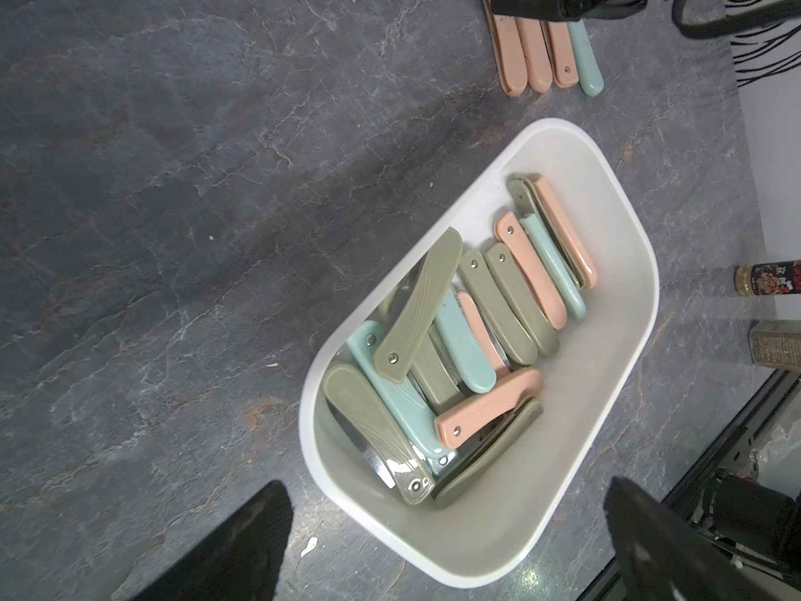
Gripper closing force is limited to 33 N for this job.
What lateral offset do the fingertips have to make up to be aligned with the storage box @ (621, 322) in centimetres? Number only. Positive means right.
+13.9
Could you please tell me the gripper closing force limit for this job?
The gripper closing force is limited to 33 N.
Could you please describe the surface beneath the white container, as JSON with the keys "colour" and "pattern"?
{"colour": "dark grey", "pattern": "marble-like veins"}
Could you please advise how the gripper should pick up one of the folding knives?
Grip it gently around the coloured handle, keeping clear of any exposed blade edge.
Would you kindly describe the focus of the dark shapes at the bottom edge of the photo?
Blurry and out of focus.
